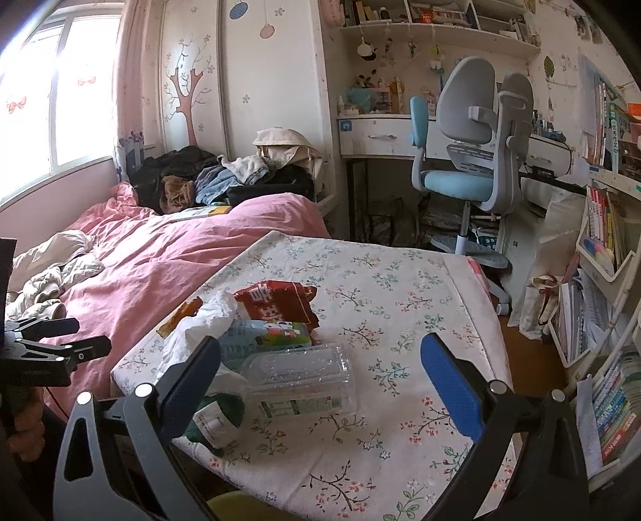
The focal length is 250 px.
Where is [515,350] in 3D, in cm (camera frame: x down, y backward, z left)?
(31.6, -69.6, -75.9)

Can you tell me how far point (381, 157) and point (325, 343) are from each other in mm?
1020

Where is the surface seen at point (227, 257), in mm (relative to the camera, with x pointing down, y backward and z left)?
(-28, -518, 205)

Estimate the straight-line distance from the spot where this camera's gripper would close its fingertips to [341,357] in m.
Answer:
0.09

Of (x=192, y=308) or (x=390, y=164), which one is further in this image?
(x=390, y=164)

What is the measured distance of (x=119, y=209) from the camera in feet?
3.10

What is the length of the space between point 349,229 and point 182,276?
109.3cm

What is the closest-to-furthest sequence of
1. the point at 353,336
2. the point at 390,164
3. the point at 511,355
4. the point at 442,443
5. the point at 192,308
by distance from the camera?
the point at 442,443
the point at 353,336
the point at 192,308
the point at 511,355
the point at 390,164

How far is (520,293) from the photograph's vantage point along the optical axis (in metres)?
0.76

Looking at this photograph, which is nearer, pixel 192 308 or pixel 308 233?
pixel 192 308

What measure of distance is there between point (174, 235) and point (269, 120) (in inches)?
34.77

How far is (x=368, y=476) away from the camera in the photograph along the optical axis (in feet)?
0.49

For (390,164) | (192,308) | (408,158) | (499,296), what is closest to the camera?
(192,308)

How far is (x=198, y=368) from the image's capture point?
0.281 feet

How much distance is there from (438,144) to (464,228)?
15.52 inches

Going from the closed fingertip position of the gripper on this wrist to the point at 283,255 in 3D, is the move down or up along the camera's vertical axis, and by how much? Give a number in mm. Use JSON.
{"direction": "up", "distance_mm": 67}

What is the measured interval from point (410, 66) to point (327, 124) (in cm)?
83.1

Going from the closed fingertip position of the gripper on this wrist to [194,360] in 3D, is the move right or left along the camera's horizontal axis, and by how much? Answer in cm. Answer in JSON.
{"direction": "left", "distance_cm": 5.2}

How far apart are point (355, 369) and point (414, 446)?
11.5 cm

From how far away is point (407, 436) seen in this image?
178mm

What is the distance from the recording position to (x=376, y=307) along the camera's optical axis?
359 mm

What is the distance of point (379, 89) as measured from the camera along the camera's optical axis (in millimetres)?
1157

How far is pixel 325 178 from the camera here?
112.3cm

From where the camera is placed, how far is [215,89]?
107.3 cm

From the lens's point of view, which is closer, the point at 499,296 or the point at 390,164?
the point at 499,296

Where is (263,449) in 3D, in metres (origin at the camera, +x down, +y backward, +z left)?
(0.165, -0.177, 0.052)

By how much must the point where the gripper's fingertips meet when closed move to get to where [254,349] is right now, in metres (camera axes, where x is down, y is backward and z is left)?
(0.045, -0.108, 0.068)
